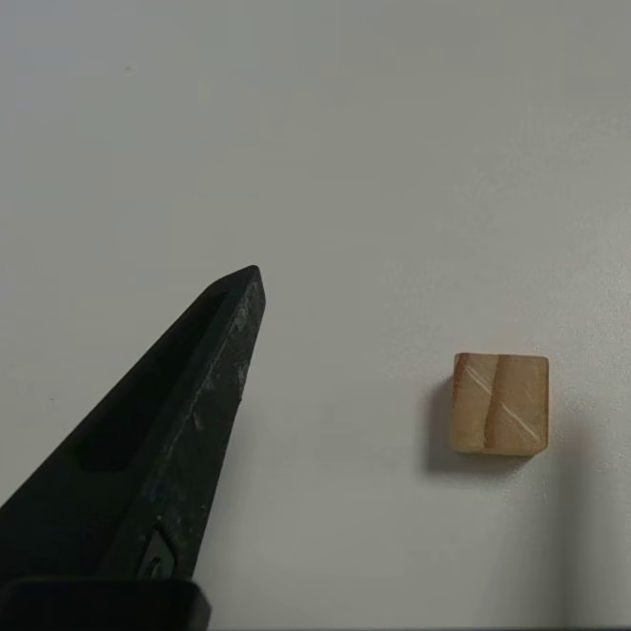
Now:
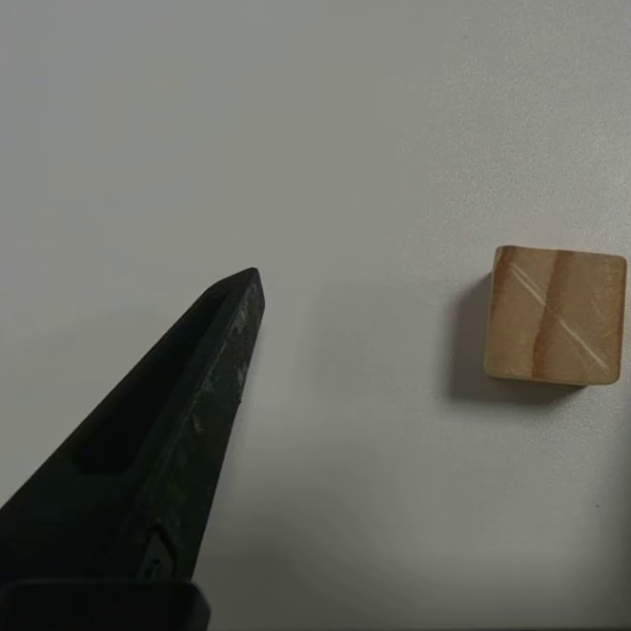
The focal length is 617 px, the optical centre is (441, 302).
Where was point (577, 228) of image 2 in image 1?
[517, 338]
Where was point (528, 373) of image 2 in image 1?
[481, 445]
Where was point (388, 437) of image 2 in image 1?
[378, 505]
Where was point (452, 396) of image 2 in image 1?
[428, 469]
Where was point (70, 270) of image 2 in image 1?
hidden
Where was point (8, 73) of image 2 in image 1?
[83, 232]
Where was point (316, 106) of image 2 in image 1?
[320, 252]
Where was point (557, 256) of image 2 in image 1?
[498, 359]
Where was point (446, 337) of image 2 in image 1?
[421, 424]
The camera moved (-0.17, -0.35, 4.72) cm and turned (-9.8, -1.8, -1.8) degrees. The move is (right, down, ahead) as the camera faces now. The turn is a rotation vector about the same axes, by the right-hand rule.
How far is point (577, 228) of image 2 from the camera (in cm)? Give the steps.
Match in image 1: (517, 338)
Lens distortion: small
Without the rotation = (517, 338) rotated by (9.8, 1.8, 1.8) degrees = (538, 235)
Parallax in x = 538 - 577 = -39 px
Pixels from centre = 538 - 441 = 97 px
Depth = (focal length * move right - pixels from centre * move ahead) / parallax = (617 * (-0.17) - 97 * 4.72) / (-39) = (-104.89 - 457.84) / (-39) = -562.73 / (-39) = 14.4 cm
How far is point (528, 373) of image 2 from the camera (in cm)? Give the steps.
Match in image 1: (481, 445)
Lens distortion: small
Without the rotation = (481, 445) rotated by (9.8, 1.8, 1.8) degrees = (497, 339)
Parallax in y = 339 - 373 = -34 px
Pixels from centre = 339 - 302 = 37 px
Depth = (focal length * move down - pixels from centre * move ahead) / parallax = (617 * (-0.35) - 37 * 4.72) / (-34) = (-215.95 - 174.64) / (-34) = -390.59 / (-34) = 11.5 cm
